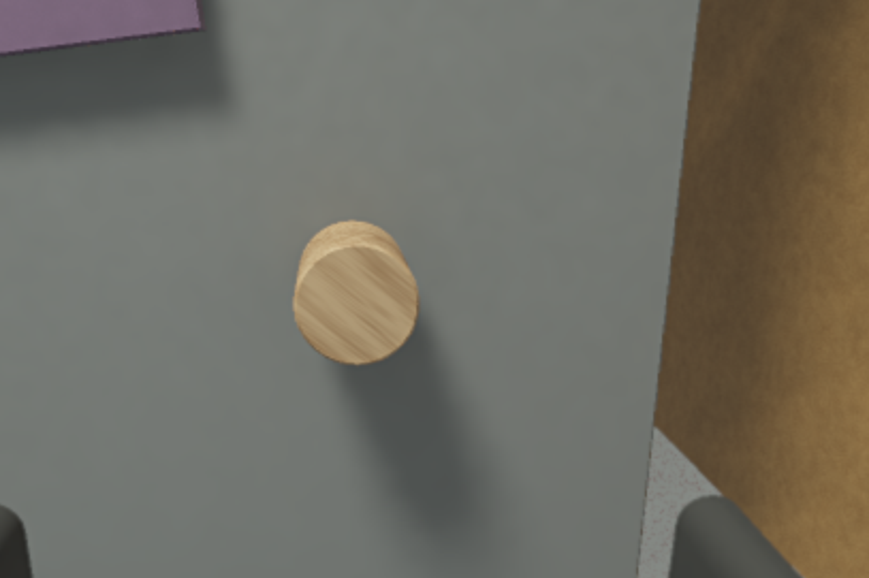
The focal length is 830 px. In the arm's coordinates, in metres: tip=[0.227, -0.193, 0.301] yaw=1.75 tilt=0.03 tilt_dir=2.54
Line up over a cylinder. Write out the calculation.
Cylinder: pixel (355, 295)
Going straight down, the gripper lands at: (333, 206)
Offset right in the image ≈ 0.008 m
Offset up in the image ≈ -0.032 m
Image right, in the arm's axes = (cos(yaw), sin(yaw)) = (cos(1.75), sin(1.75)) = (-0.178, 0.984)
Image up, in the arm's axes = (-sin(yaw), cos(yaw)) = (-0.984, -0.178)
Move = offset right × image right + offset up × image up = 0.008 × (-0.178, 0.984) + (-0.032) × (-0.984, -0.178) = (0.030, 0.014) m
Goal = tip + move = (0.227, -0.193) + (0.030, 0.014) = (0.257, -0.179) m
Length of the move = √(0.030² + 0.014²) = 0.033 m
Already lined up (within 0.02 m)? 0.033 ≥ 0.02, so no
